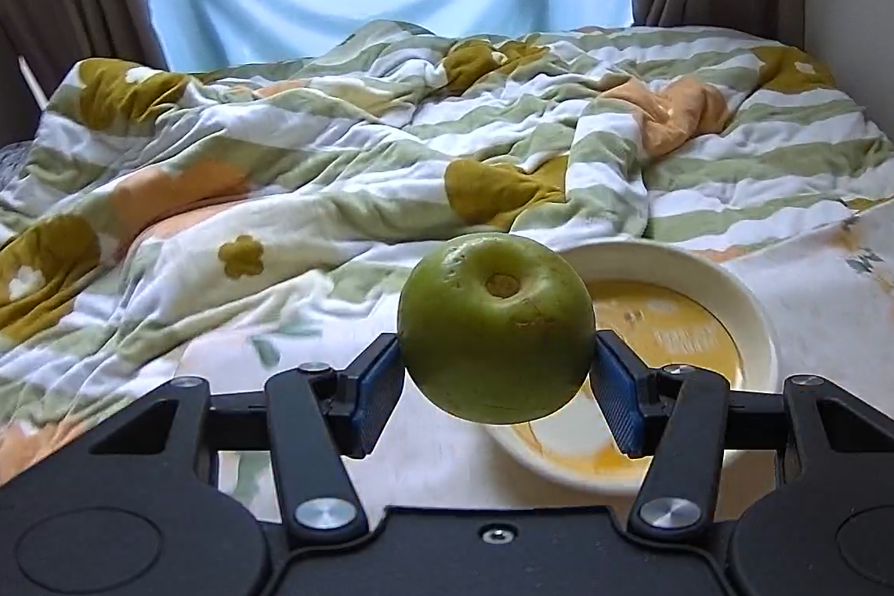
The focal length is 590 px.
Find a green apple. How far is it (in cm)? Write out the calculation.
Position in the image: (496, 317)
Opposite edges: (398, 324), (593, 331)
Apparent size = sqrt((593 - 398)^2 + (331 - 324)^2) = 195 px
True size: about 4.4 cm
Distance = focal length * true size / apparent size = 590 * 4.4 / 195 = 13.3 cm
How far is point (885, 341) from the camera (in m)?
0.345
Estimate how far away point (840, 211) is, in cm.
64.4
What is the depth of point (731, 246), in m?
0.645
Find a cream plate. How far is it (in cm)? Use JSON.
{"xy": [675, 307], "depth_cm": 38.8}
